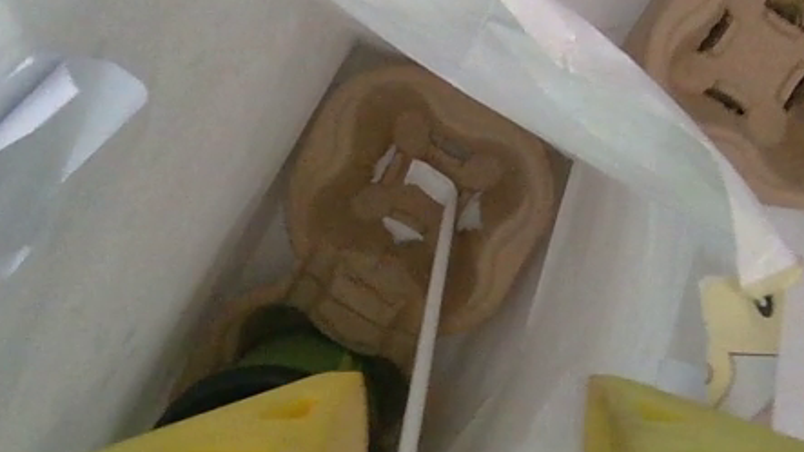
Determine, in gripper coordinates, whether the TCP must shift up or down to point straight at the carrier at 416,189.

down

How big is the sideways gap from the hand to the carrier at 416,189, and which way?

2.6 cm left

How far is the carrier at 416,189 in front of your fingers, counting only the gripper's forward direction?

around 22.0 cm

